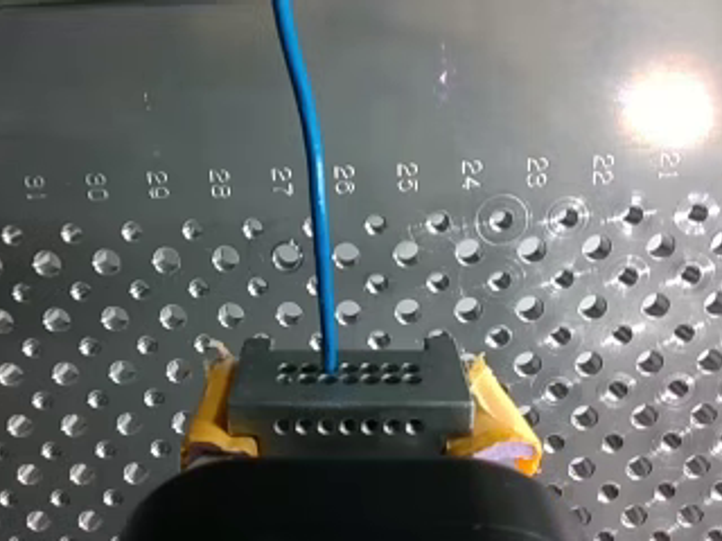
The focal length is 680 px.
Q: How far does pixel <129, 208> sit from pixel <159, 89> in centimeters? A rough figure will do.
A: 4
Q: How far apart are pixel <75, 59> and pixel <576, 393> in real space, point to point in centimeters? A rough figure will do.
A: 20
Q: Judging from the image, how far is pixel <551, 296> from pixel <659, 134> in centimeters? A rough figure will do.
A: 6
